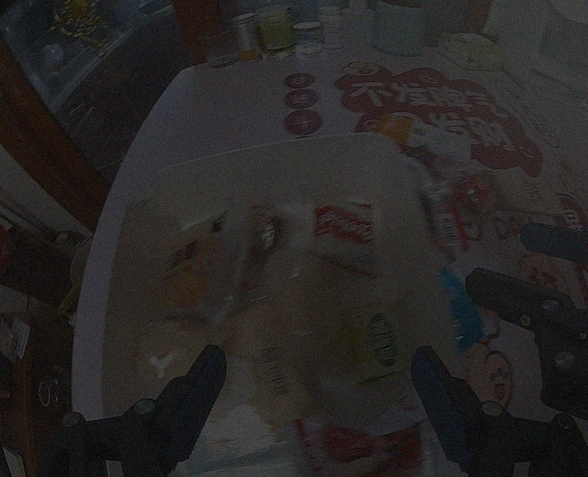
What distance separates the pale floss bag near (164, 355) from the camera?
Approximately 18.0 centimetres.
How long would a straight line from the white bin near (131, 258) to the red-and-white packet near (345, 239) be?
Approximately 19.1 centimetres.
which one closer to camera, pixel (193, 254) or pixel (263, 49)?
Pixel (193, 254).
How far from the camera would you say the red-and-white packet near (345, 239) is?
Approximately 24.4 centimetres.
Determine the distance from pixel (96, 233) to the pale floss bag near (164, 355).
Approximately 27.3 centimetres.
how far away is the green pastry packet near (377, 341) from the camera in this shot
Approximately 20.8 centimetres.
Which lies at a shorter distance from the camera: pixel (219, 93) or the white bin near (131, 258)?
The white bin near (131, 258).
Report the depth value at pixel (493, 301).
Approximately 10.0 centimetres.
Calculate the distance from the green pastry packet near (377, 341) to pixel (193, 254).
Approximately 16.2 centimetres.
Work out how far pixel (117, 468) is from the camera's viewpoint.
Approximately 12.6 centimetres.
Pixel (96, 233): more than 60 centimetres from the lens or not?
No.
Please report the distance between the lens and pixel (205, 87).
Approximately 49.8 centimetres.
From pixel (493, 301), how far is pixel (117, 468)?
Approximately 26.0 centimetres.
